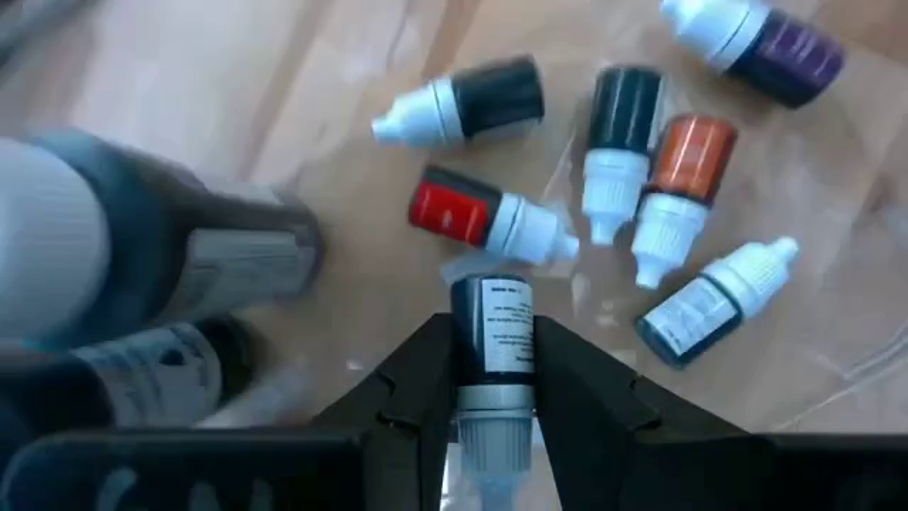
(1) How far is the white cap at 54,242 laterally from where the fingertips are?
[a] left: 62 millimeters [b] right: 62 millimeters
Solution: a
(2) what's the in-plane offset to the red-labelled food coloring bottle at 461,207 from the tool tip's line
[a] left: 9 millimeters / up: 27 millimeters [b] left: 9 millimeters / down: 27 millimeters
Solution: a
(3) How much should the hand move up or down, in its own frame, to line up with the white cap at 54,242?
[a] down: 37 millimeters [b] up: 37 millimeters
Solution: b
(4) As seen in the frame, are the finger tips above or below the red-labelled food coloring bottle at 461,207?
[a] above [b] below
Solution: b
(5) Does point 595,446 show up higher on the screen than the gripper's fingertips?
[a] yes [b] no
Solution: b
